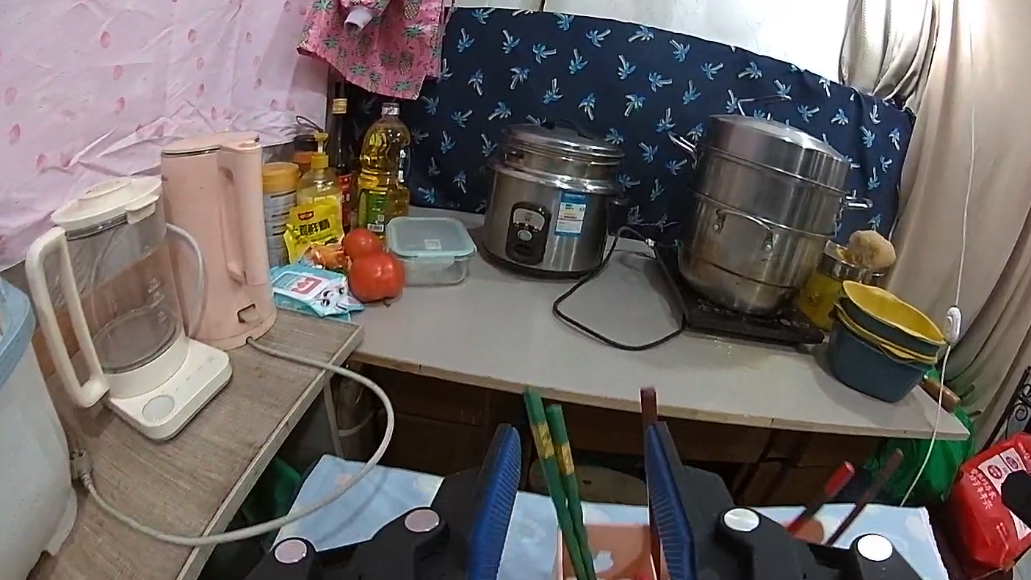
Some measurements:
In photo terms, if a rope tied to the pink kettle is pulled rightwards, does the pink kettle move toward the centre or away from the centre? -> toward the centre
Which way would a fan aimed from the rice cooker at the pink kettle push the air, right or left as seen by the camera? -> left
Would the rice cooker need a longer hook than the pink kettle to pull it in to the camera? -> yes
